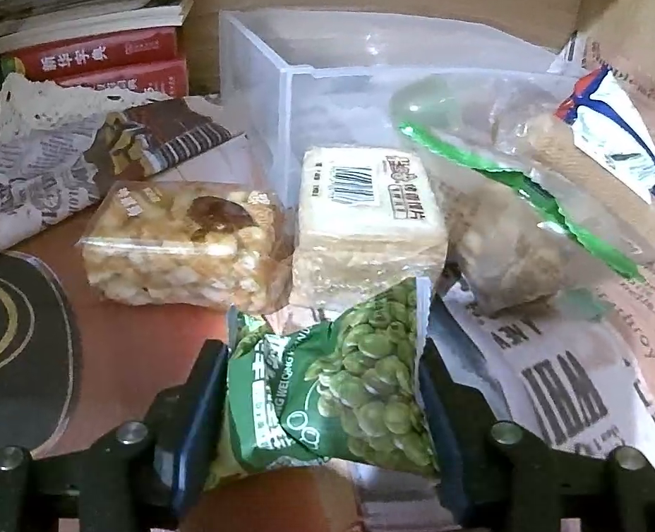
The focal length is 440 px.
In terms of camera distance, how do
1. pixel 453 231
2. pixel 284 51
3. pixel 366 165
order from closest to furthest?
pixel 453 231
pixel 366 165
pixel 284 51

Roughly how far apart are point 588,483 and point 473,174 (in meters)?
0.09

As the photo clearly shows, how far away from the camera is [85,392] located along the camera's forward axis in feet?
0.41

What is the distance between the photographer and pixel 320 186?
0.17 m

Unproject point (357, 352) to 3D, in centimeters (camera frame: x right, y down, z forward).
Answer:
(0.7, 2.0, 9.7)

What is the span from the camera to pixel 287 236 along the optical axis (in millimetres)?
163

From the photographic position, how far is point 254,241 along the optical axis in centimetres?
14.9

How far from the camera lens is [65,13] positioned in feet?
0.80

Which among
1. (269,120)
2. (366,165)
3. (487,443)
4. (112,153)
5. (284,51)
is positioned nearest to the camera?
(487,443)

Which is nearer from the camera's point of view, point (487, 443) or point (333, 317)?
point (487, 443)

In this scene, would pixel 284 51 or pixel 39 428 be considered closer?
pixel 39 428

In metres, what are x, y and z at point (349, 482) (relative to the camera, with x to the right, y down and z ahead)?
(0.006, 0.063, 0.115)

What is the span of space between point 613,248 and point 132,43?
32.9cm

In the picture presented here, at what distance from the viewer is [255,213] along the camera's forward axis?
15.9cm

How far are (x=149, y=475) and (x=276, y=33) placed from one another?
31.5 centimetres

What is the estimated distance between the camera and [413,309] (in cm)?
10.6

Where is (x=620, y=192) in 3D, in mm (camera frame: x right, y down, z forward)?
(143, -34, 174)

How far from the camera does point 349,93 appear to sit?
0.610 ft

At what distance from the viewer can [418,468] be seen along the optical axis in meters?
0.09

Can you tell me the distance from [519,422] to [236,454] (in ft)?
0.31

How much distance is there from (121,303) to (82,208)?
8.0 centimetres

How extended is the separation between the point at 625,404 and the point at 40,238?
27.1 centimetres

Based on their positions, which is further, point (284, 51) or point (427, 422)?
point (284, 51)
